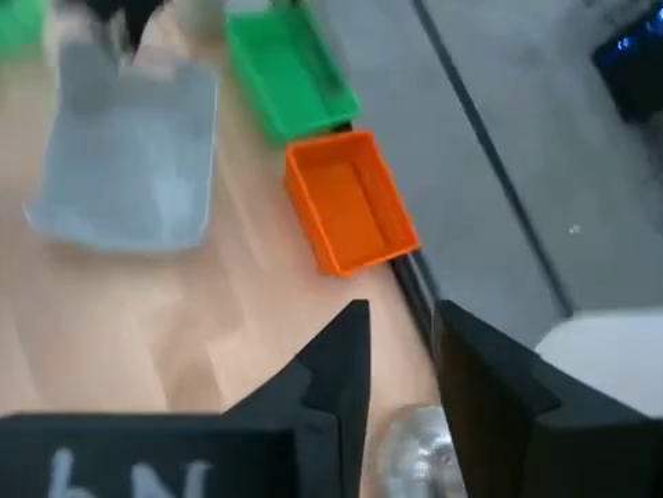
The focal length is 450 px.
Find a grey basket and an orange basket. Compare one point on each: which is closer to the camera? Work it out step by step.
Grey basket: pixel (123, 199), depth: about 45.8 cm
Orange basket: pixel (357, 222), depth: about 56.0 cm
Comparison: 45.8 < 56.0
Closer: grey basket
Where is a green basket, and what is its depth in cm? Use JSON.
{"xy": [304, 101], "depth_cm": 57.8}
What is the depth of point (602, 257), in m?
2.03
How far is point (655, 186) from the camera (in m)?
2.37
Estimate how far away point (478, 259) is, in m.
1.71
